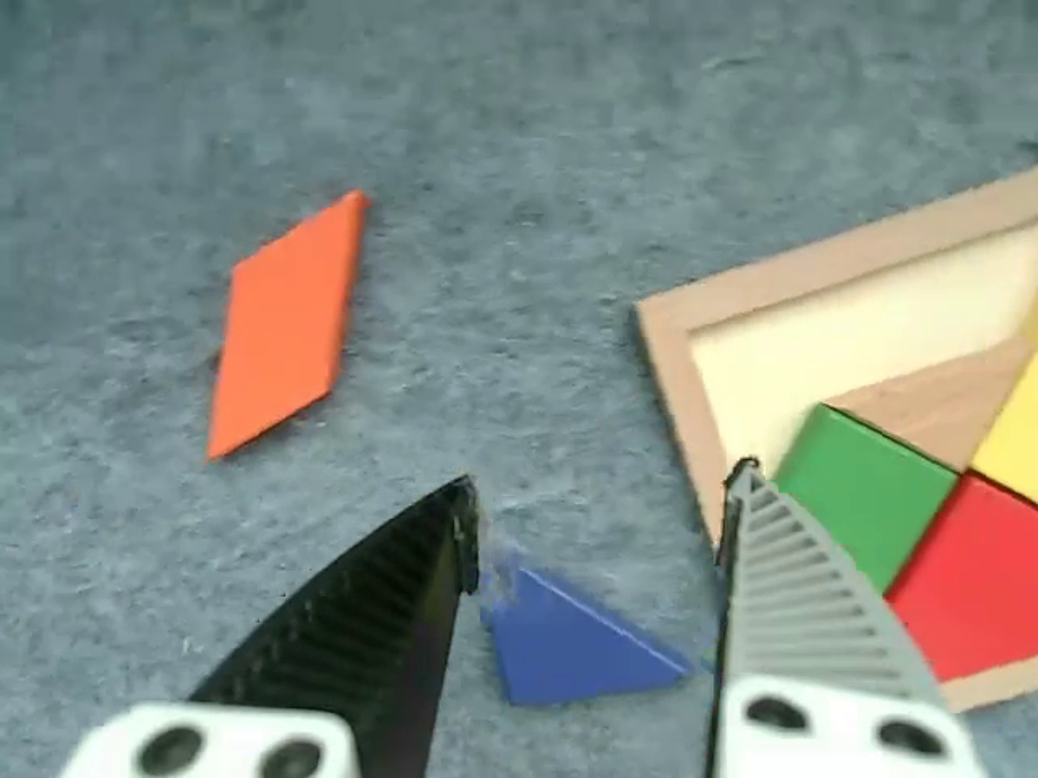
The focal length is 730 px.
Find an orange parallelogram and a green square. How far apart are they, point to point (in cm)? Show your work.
Orange parallelogram: pixel (289, 290), depth ≈ 16.9 cm
Green square: pixel (873, 490), depth ≈ 17.2 cm
Offset in the image plane ≈ 14.4 cm
Depth offset = 17.2 - 16.9 = 0.3 cm
Straight-line distance = √(offset in the image plane² + depth offset²) = √(14.4² + 0.3²) = 14.4 cm
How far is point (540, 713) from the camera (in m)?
0.196
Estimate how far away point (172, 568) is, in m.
0.190
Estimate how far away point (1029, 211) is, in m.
0.163
